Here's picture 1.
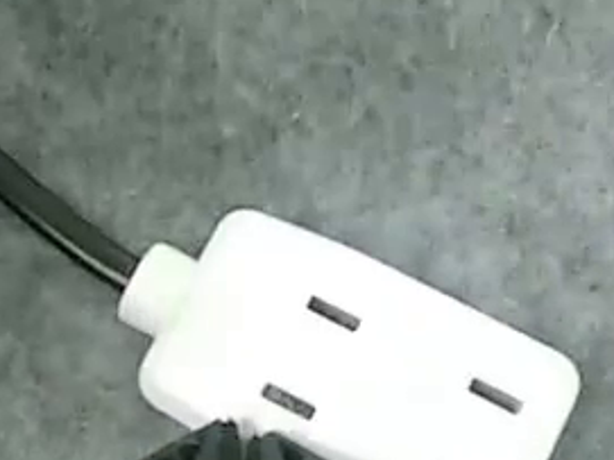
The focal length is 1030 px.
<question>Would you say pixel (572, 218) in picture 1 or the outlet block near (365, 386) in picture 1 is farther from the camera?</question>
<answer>Pixel (572, 218) in picture 1</answer>
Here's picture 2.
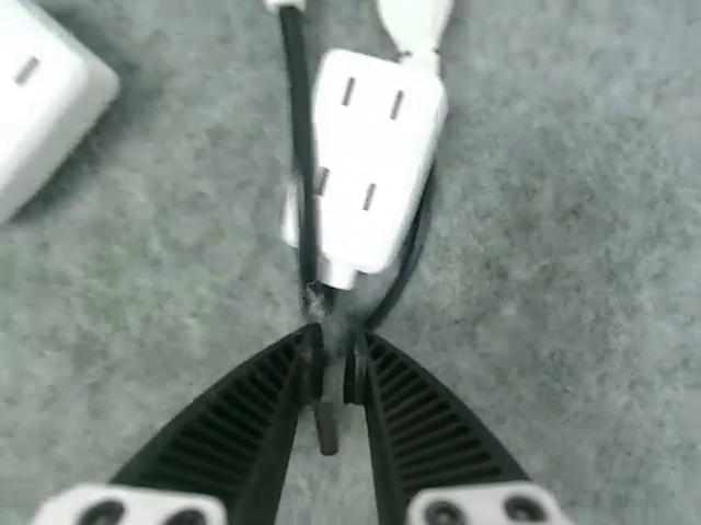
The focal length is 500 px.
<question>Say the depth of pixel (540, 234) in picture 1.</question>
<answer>154 mm</answer>
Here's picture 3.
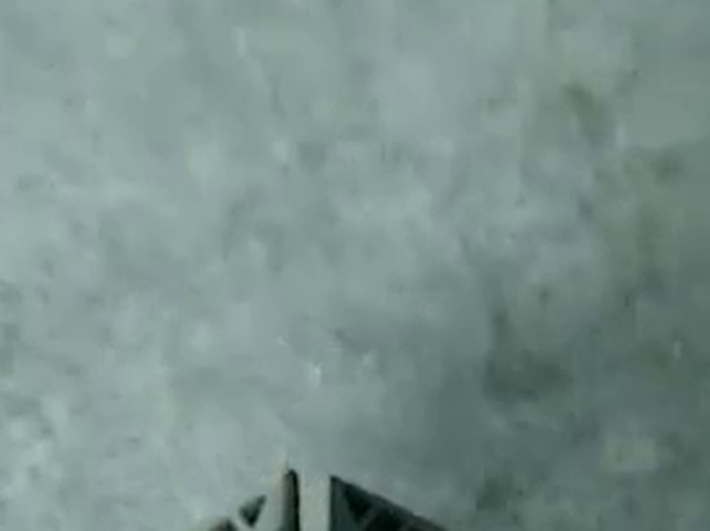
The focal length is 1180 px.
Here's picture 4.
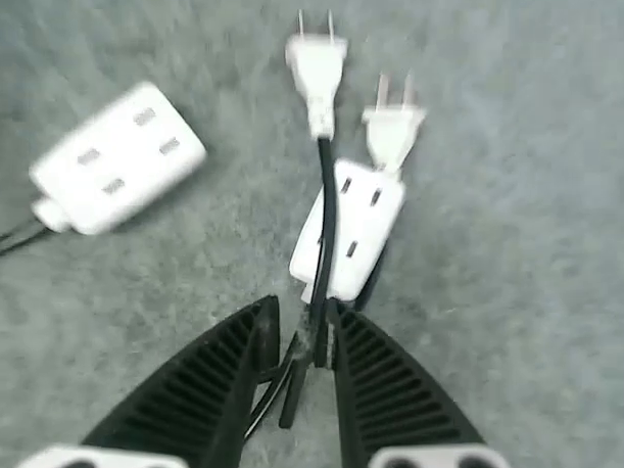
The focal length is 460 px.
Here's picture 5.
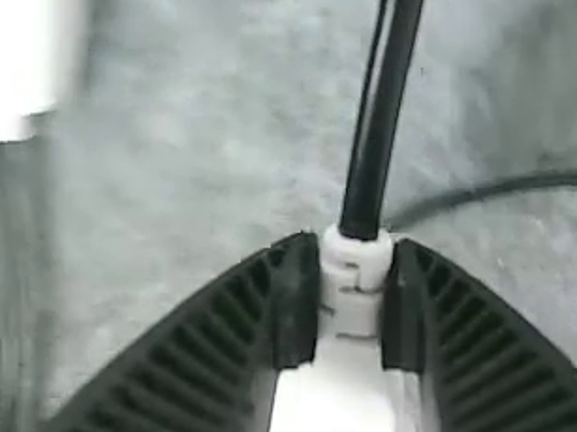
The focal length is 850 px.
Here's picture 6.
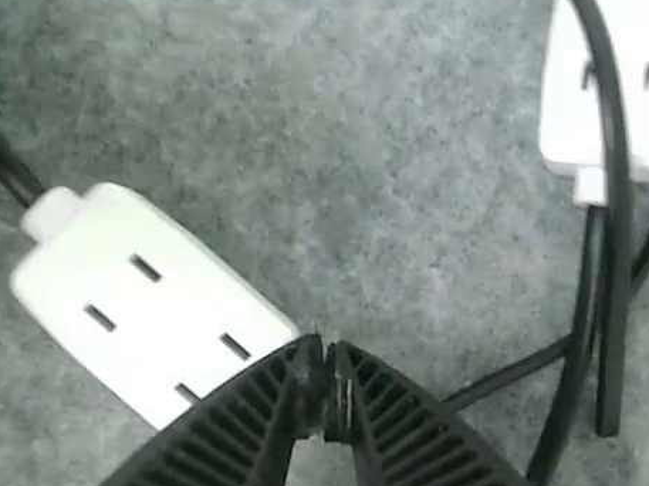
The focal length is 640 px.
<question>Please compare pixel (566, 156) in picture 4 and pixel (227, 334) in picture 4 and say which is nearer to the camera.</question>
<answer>Pixel (227, 334) in picture 4</answer>
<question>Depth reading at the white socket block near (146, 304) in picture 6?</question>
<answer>128 mm</answer>
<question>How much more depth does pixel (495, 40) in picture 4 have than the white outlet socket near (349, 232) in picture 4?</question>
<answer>52 mm</answer>
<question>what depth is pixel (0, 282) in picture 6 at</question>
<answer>140 mm</answer>
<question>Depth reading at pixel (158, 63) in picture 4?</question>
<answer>175 mm</answer>
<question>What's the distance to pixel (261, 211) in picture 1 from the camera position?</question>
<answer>148 mm</answer>
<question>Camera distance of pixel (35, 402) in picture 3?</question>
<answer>152 mm</answer>
